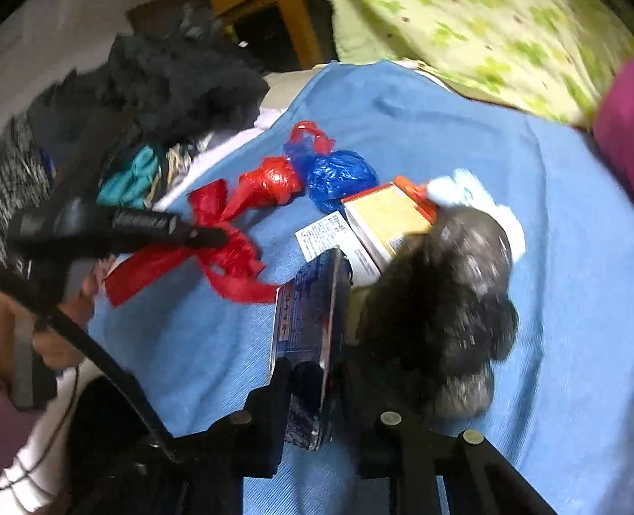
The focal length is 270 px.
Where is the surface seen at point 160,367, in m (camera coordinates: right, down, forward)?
(-0.153, 0.102, 0.217)

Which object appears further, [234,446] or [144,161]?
[144,161]

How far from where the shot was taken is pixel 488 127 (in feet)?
1.126

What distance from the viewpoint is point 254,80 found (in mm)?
627

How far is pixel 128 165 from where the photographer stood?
49.6cm

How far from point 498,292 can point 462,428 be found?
7.8 centimetres

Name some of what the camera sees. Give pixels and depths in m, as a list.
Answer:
- dark blue box [308, 309]: 0.126 m

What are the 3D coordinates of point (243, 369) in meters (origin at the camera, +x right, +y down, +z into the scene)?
(-0.054, 0.080, 0.180)

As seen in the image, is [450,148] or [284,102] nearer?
[450,148]

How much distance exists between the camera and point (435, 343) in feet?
0.390

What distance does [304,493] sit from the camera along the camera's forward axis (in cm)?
11.1

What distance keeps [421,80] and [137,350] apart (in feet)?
2.319

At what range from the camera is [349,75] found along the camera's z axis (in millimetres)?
523

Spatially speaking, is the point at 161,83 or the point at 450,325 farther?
the point at 161,83

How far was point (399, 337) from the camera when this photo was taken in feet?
0.447

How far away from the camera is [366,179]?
0.250 meters

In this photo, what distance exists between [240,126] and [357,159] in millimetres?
513

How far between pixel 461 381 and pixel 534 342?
7.2 centimetres
